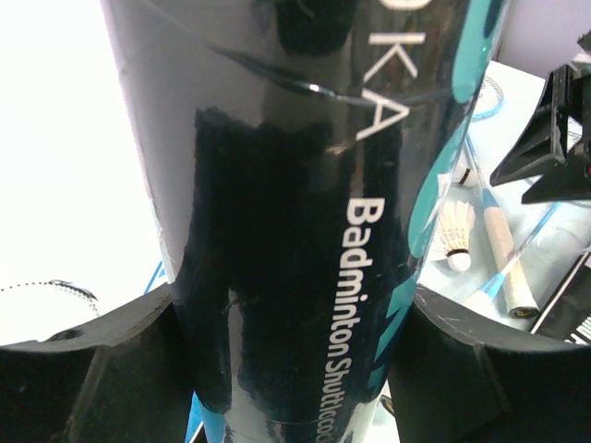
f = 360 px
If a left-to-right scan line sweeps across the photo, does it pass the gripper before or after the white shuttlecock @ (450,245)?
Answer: before
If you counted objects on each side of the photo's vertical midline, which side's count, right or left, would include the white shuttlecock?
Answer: right
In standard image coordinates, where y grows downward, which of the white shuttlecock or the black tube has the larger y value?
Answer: the white shuttlecock
